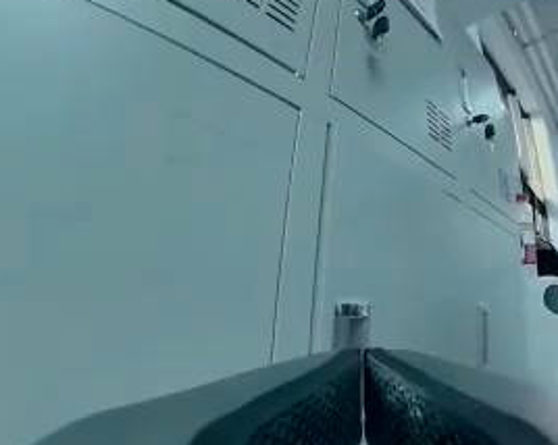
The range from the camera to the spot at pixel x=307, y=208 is 23 cm.
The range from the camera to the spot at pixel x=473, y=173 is 45 cm.
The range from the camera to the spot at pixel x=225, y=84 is 21 cm.
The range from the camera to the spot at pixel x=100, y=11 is 16 cm.
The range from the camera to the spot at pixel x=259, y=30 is 23 cm.
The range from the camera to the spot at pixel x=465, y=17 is 125 cm.
